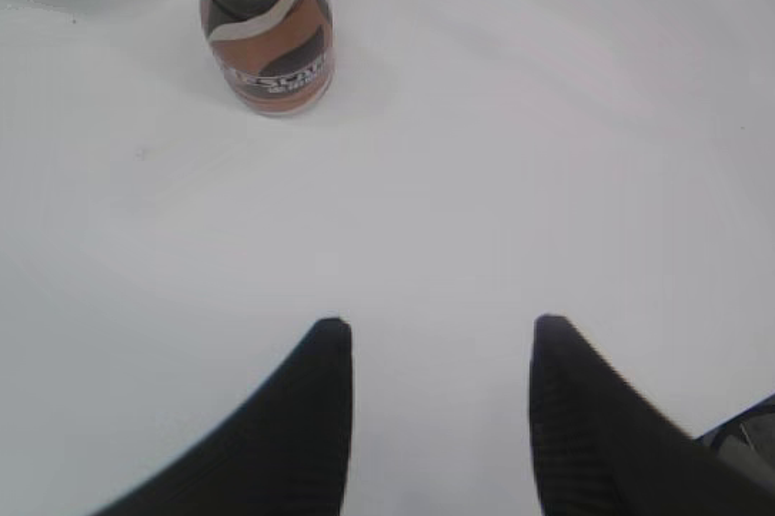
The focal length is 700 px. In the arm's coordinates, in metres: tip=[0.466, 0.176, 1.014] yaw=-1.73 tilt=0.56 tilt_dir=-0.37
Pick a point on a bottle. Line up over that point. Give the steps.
Bottle: at (266, 10)
Going straight down, the gripper lands at: (374, 328)
Gap right in the picture: about -0.051 m
Gap up in the picture: about 0.126 m
Picture right, in the arm's axes = (cos(yaw), sin(yaw)) = (cos(-1.73), sin(-1.73)) = (-0.159, -0.987)
Picture up, in the arm's axes = (-sin(yaw), cos(yaw)) = (0.987, -0.159)
Move = gap right * picture right + gap up * picture up = -0.051 * (-0.159, -0.987) + 0.126 * (0.987, -0.159) = (0.132, 0.030) m
Goal = tip + move = (0.466, 0.176) + (0.132, 0.030) = (0.598, 0.206) m
Distance to move = sqrt(0.132^2 + 0.030^2) = 0.135 m
Lined up before moving (within 0.02 m)? 0.135 >= 0.02, so no
